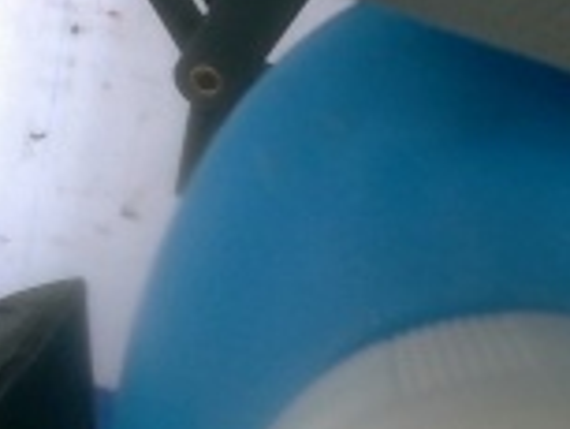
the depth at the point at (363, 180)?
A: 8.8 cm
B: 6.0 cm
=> A: 8.8 cm
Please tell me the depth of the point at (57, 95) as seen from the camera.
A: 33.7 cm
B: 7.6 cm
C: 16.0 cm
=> A: 33.7 cm
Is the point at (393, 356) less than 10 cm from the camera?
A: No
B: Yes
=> B: Yes
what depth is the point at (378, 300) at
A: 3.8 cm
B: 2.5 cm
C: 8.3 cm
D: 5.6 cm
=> C: 8.3 cm
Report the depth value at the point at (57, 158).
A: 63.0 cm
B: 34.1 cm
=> B: 34.1 cm
